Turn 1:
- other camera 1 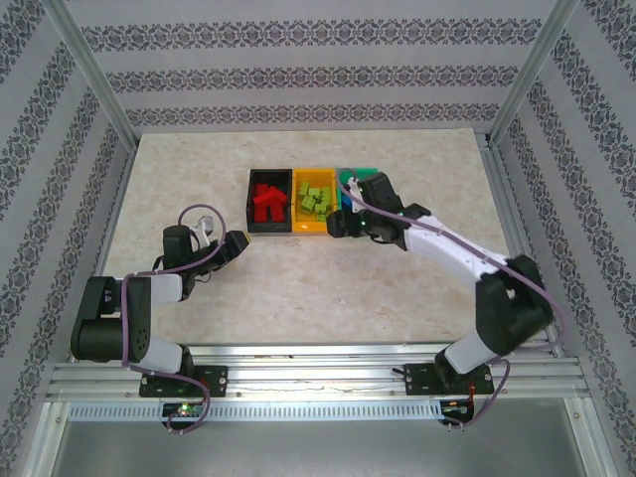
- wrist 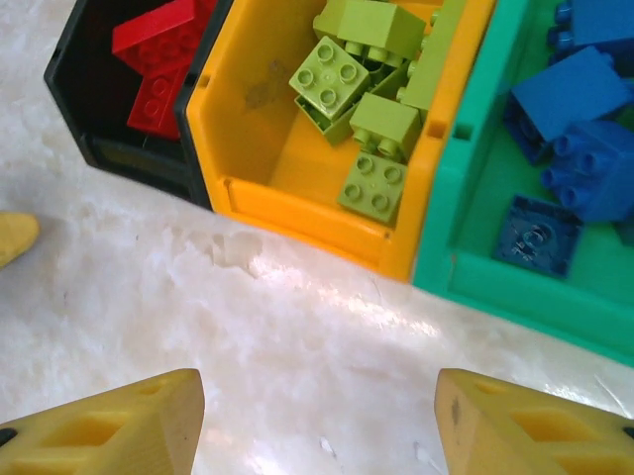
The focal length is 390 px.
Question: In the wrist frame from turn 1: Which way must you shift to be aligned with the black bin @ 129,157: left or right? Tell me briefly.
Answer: For the black bin @ 129,157, it's left.

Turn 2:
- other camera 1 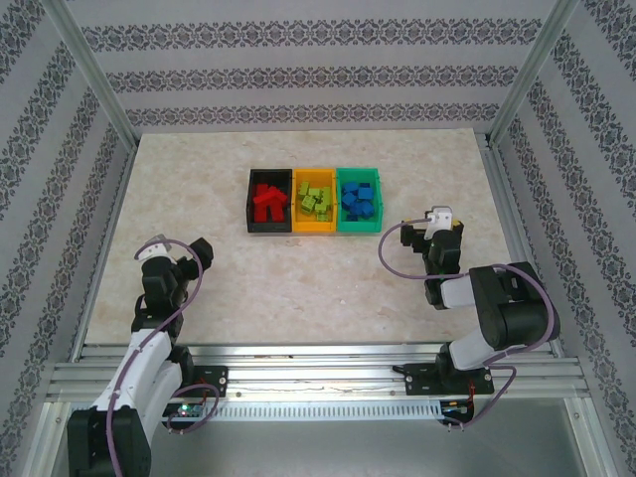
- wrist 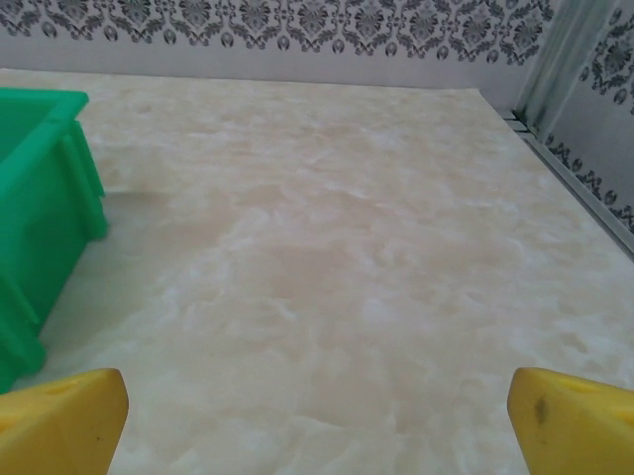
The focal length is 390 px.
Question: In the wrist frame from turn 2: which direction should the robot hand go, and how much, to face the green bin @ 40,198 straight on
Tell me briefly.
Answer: Needs 0.129 metres to the left and 0.013 metres up to point at the green bin @ 40,198.

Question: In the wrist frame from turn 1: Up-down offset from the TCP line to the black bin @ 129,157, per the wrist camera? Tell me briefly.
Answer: You need 0.012 metres up.

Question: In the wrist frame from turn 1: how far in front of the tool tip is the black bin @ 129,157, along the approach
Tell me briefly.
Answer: 0.182 metres more.

